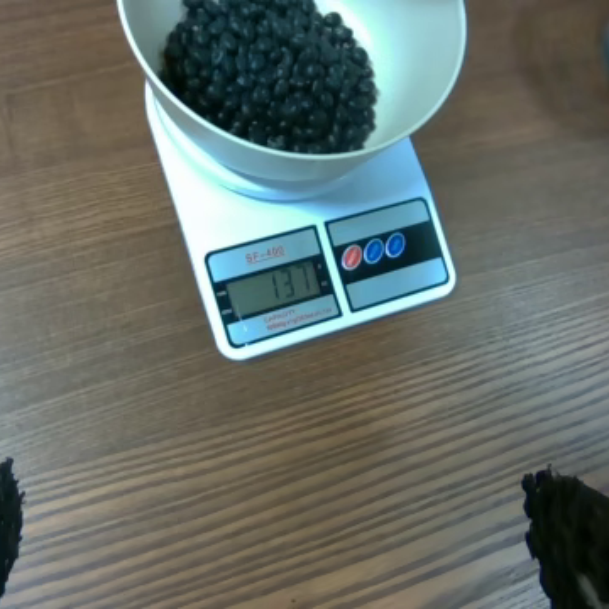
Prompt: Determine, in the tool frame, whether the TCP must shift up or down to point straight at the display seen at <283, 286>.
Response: down

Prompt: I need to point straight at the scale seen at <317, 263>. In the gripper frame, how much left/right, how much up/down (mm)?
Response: 17 millimetres right, 46 millimetres down

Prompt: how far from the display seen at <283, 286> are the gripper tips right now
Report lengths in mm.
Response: 222 millimetres

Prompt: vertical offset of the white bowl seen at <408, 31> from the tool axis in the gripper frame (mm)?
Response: 76 millimetres up

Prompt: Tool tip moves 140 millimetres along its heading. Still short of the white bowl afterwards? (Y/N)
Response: Y

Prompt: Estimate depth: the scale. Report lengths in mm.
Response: 318 millimetres

